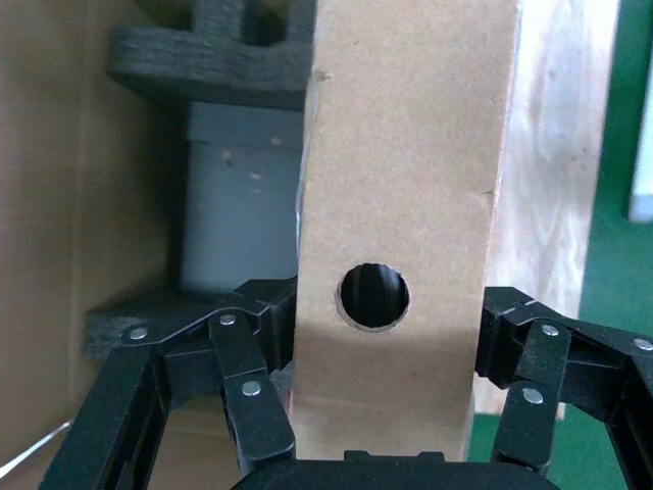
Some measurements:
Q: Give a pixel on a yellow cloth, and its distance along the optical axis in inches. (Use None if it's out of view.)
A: None
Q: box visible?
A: yep
